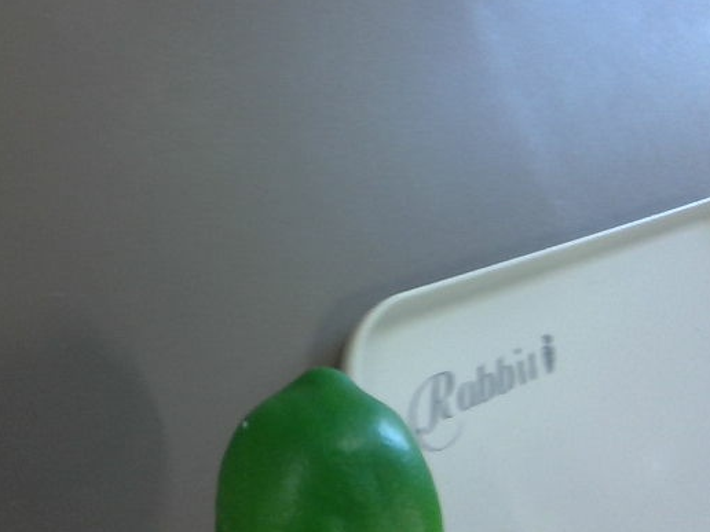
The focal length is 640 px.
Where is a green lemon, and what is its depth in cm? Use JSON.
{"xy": [326, 479], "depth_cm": 13.2}
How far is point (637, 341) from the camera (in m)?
0.32
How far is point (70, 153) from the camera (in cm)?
23.5
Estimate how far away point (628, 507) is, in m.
0.28
